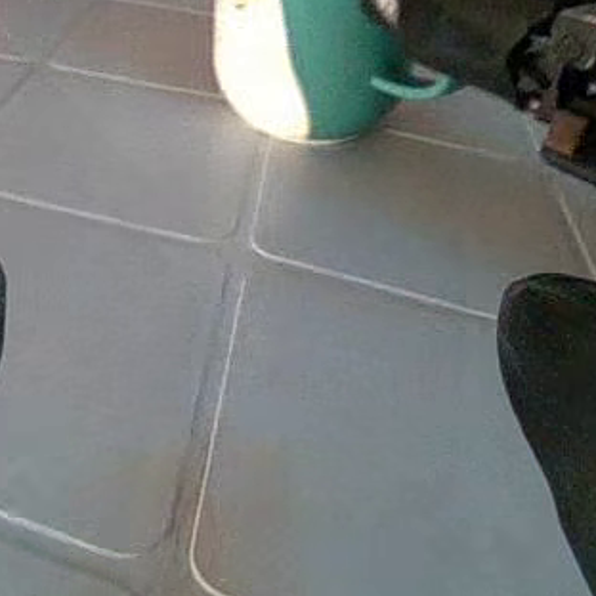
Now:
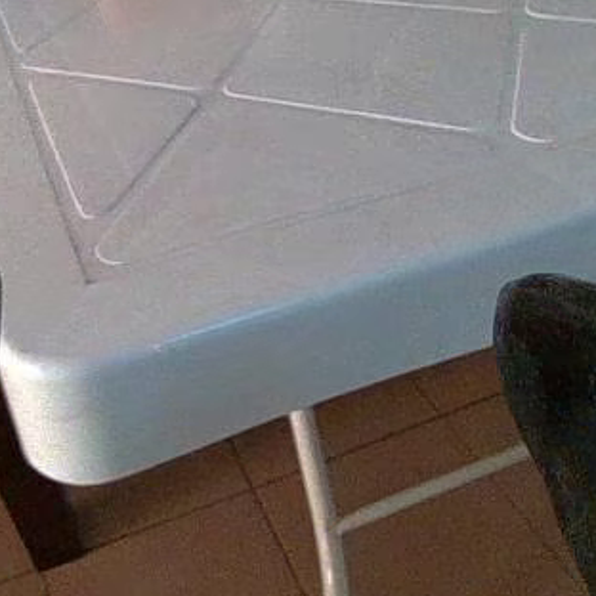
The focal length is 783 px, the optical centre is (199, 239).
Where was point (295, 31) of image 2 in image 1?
[275, 331]
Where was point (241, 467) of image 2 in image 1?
out of view
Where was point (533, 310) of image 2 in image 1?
on the gripper
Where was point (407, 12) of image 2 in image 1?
[446, 303]
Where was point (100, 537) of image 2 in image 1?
out of view
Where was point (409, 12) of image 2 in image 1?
[449, 303]
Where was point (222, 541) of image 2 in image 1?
out of view
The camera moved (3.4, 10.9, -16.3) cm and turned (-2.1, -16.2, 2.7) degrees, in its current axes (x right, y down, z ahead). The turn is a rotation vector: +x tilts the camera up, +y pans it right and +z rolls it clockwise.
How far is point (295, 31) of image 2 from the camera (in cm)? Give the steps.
Same point in image 1: (275, 331)
Lens distortion: small
Without the rotation = (275, 331) rotated by (2.1, 16.2, -2.7) degrees = (515, 298)
Disparity in y = 298 - 31 = 267 px
Pixels from centre = 298 - 239 = 59 px
Depth = (focal length · move down - pixels from centre · move ahead) / disparity = (783 · 10.9 - 59 · (-16.3)) / 267 = (8534.7 - (-961.7)) / 267 = 9496.4 / 267 = 35.6 cm
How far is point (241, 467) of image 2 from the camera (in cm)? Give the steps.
Same point in image 1: out of view, so can't triangulate
Depth by eye ≈ 102.4 cm
